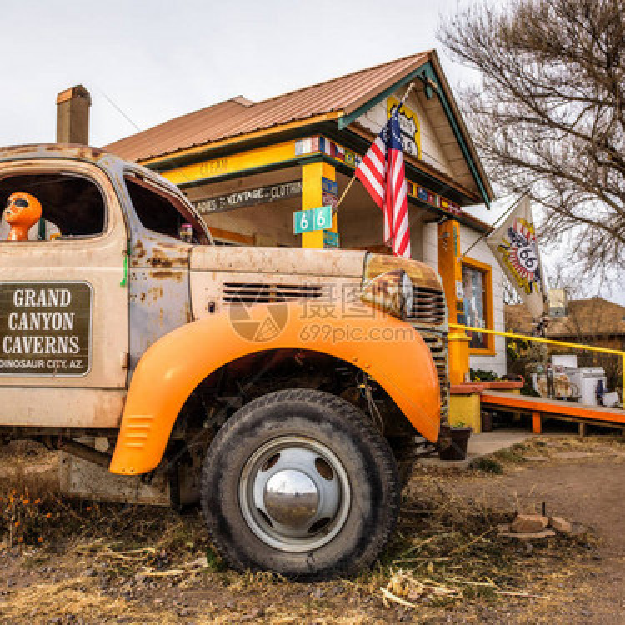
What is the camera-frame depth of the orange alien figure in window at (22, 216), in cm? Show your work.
Edges: (22, 192), (22, 240)
Actual size across the line of sight ≈ 29.5 cm
Size in the image = 240 - 192 = 48 px
Focal length ≈ 610 px
Depth = focal length · actual size / size in the image = 610 · 29.5 / 48 = 374.9 cm
